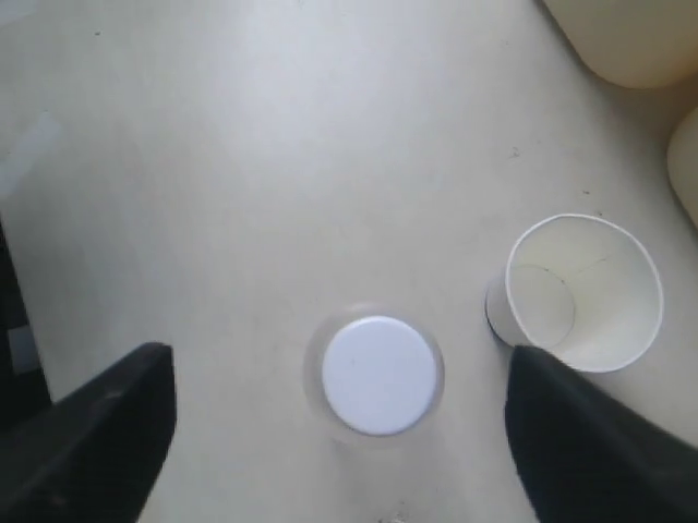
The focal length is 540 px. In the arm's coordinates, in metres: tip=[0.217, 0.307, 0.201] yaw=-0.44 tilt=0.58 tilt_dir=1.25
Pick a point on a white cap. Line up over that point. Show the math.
White cap: pixel (378, 374)
Spot straight below the gripper: (355, 374)
Error right in the picture ~ 0.008 m
Error up in the picture ~ -0.001 m
Picture right, in the arm's axes = (cos(yaw), sin(yaw)) = (cos(-0.44), sin(-0.44)) = (0.905, -0.426)
Picture up, in the arm's axes = (-sin(yaw), cos(yaw)) = (0.426, 0.905)
Move = error right * picture right + error up * picture up = 0.008 * (0.905, -0.426) + (-0.001) * (0.426, 0.905) = (0.007, -0.004) m
New position = tip + move = (0.217, 0.307) + (0.007, -0.004) = (0.224, 0.303) m
Distance to move = sqrt(0.007**2 + (-0.004)**2) = 0.008 m
Already lined up (within 0.02 m)? 0.008 < 0.02, so yes
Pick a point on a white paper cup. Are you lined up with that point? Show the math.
White paper cup: pixel (585, 293)
Spot straight below the gripper: (355, 374)
Error right in the picture ~ 0.130 m
Error up in the picture ~ 0.046 m
Picture right, in the arm's axes = (cos(yaw), sin(yaw)) = (cos(-0.44), sin(-0.44)) = (0.905, -0.426)
Picture up, in the arm's axes = (-sin(yaw), cos(yaw)) = (0.426, 0.905)
Move = error right * picture right + error up * picture up = 0.130 * (0.905, -0.426) + 0.046 * (0.426, 0.905) = (0.137, -0.014) m
New position = tip + move = (0.217, 0.307) + (0.137, -0.014) = (0.354, 0.293) m
Distance to move = sqrt(0.137**2 + (-0.014)**2) = 0.138 m
Lined up (within 0.02 m)? 0.138 >= 0.02, so no
